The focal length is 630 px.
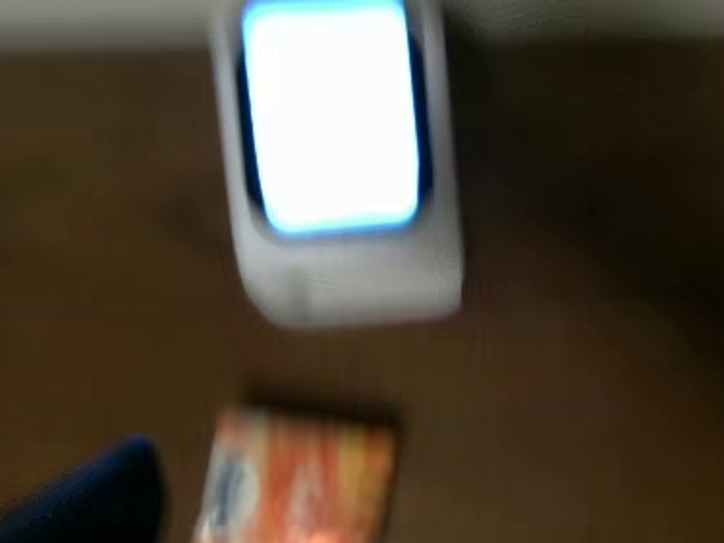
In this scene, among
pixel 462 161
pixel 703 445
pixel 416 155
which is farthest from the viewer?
pixel 462 161

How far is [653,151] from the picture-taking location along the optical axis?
285mm

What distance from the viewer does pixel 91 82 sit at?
1.127 feet

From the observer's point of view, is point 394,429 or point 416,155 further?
point 394,429

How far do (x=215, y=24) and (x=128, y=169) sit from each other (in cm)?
8.7

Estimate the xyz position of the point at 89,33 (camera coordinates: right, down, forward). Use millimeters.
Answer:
(-141, -126, 351)

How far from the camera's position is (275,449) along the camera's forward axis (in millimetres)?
264

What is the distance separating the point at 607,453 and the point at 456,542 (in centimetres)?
7.5

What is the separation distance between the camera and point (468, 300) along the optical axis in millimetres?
287

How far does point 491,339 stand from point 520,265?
37mm

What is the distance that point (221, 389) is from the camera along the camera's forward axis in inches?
11.71

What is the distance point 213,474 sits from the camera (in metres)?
0.27

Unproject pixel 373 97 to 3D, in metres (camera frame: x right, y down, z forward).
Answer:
(0.005, -0.064, 0.229)

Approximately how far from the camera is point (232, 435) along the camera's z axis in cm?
27.5

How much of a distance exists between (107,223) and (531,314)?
8.24 inches

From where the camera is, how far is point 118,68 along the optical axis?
34.3 cm

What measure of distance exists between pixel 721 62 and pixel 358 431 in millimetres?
250

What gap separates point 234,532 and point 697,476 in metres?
0.19

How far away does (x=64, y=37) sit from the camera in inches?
13.88

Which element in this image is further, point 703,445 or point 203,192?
point 203,192

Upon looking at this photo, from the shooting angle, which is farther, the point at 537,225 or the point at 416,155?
the point at 537,225

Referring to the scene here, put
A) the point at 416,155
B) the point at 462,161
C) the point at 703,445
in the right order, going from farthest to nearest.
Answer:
the point at 462,161, the point at 703,445, the point at 416,155

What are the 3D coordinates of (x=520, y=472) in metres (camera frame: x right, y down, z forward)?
(0.069, 0.087, 0.267)
